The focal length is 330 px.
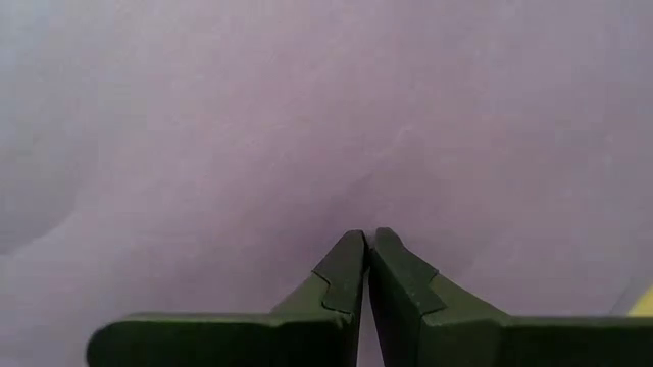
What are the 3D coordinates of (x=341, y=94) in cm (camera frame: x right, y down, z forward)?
(0.4, -2.6, 9.4)

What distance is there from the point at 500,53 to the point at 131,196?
0.377 feet

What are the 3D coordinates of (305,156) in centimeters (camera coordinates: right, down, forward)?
(-0.7, -0.9, 9.5)

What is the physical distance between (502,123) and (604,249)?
0.042 m

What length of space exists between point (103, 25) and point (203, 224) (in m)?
0.069

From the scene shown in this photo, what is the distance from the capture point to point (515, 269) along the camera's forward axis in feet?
0.285

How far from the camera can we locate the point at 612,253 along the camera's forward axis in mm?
85

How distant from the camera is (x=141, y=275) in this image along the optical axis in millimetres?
101

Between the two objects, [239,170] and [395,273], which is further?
[239,170]

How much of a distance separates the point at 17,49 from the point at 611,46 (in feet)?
0.573

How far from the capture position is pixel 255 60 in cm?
9.6

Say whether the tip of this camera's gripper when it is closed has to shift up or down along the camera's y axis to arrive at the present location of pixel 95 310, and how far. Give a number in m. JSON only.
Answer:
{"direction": "down", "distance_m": 0.020}

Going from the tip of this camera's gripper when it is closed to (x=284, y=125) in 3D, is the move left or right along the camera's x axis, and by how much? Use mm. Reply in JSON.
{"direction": "left", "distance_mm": 23}

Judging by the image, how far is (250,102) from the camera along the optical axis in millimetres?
96

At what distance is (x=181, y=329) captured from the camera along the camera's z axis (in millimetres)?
35

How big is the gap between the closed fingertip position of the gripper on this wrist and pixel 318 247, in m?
0.019

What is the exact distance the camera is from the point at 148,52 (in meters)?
0.099

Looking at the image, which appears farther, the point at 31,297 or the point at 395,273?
the point at 31,297

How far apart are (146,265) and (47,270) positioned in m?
0.034

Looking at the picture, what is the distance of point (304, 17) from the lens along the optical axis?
0.094m

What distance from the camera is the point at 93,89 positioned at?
10.2cm

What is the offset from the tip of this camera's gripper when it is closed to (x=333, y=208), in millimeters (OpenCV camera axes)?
(-9, -13, -15)

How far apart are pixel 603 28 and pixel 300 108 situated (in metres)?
0.083

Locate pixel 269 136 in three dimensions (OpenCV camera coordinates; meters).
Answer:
(-0.017, -0.015, 0.096)
